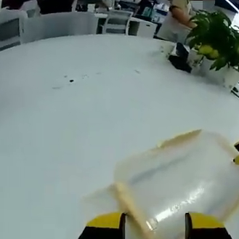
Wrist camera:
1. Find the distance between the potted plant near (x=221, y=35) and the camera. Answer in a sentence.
That's 17.4 inches.
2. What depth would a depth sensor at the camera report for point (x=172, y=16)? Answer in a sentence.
Point (x=172, y=16) sits about 46.2 inches away.
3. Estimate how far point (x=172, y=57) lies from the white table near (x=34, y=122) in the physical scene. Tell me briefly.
Estimated: 25.3 inches.
